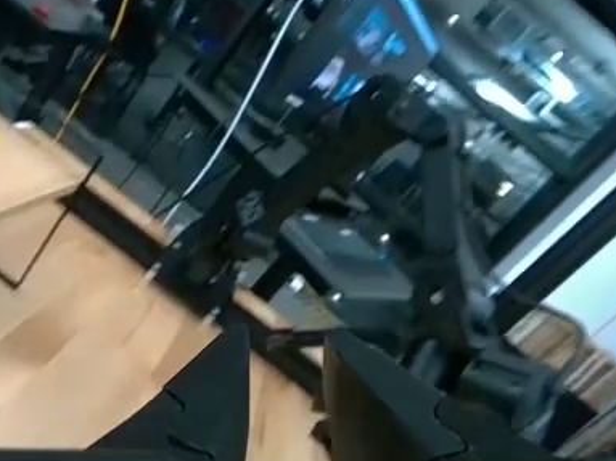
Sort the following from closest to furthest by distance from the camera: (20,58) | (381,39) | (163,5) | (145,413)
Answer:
(145,413), (381,39), (20,58), (163,5)

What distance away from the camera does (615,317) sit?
3.15 m

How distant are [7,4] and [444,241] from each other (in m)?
1.97

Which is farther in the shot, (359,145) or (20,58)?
(20,58)

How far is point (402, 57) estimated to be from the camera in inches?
58.54

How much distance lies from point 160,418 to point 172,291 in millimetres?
720

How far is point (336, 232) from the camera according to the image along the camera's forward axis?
148.7cm

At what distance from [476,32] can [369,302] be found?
8.934 ft

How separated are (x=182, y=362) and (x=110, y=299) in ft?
0.41

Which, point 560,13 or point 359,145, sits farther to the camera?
point 560,13

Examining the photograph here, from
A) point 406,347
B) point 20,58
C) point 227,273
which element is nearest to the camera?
point 406,347

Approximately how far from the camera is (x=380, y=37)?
135.6 centimetres

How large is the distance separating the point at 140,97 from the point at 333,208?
81.44 inches

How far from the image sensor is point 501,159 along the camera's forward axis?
355.2 centimetres

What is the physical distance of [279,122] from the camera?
1.31m

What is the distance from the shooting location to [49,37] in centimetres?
183.7

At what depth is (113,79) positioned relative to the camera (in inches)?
122.58

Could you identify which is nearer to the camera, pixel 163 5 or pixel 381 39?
pixel 381 39

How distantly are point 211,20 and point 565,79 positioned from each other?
2170 millimetres

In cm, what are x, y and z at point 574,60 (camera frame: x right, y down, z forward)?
(157.7, -101.4, 341.7)

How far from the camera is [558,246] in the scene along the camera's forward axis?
0.68 meters

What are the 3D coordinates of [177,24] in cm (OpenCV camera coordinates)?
(-77.4, -121.7, 306.2)

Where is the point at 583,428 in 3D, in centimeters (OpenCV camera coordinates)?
(168.1, 122.8, 340.3)
